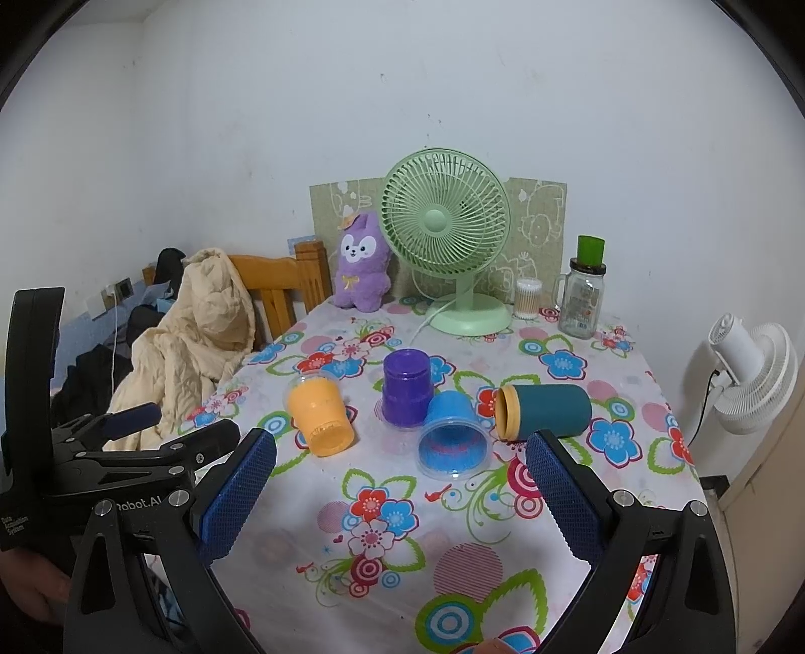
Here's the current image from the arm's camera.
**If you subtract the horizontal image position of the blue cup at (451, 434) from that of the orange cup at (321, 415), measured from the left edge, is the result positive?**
No

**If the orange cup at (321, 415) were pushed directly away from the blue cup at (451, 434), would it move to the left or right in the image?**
Left

